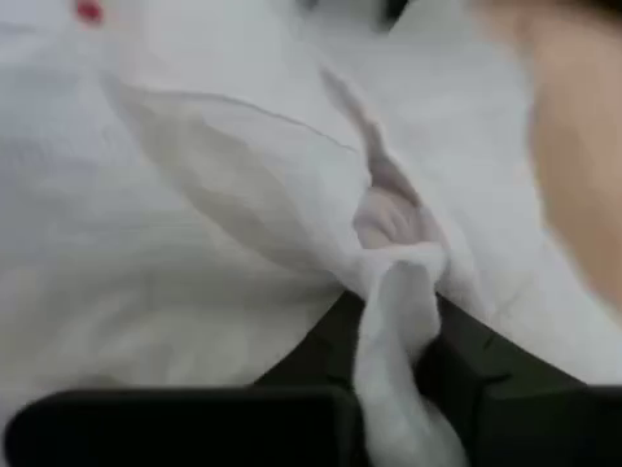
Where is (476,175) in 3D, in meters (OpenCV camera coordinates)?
(0.094, -0.033, 0.234)

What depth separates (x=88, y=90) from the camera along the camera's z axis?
191 millimetres

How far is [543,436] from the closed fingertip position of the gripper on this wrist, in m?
0.065

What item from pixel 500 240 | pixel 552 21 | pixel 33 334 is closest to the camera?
pixel 33 334

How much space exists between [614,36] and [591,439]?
1.426 feet

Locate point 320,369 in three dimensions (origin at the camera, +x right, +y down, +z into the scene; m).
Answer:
(0.002, 0.020, 0.063)

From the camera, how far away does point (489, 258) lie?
0.670 feet

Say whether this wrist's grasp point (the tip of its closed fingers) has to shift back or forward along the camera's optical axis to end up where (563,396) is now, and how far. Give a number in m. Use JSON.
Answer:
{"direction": "back", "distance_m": 0.068}

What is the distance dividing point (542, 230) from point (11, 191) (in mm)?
254

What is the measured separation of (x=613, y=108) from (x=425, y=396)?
32.8cm

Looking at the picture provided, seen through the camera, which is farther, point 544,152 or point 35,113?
point 544,152

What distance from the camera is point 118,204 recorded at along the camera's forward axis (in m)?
0.170

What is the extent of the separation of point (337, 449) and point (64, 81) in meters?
0.206

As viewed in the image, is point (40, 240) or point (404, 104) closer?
point (40, 240)

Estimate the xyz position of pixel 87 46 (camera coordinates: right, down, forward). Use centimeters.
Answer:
(-10.2, -8.6, 20.1)

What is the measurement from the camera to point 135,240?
0.537ft

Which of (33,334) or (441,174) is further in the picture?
(441,174)

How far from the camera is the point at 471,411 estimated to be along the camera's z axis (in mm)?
62

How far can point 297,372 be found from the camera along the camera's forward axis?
0.062m

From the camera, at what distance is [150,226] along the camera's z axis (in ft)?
0.541

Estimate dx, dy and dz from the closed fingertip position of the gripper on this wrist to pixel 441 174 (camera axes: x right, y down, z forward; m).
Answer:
(0.051, -0.050, 0.115)

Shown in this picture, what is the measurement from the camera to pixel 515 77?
0.285m

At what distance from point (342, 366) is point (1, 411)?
0.432ft

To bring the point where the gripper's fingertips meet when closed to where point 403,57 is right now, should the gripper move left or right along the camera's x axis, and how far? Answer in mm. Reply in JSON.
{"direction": "right", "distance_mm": 39}

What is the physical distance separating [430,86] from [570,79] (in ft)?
0.429

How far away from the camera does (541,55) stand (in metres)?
0.305

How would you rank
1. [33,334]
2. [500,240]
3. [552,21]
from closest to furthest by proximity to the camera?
[33,334]
[500,240]
[552,21]
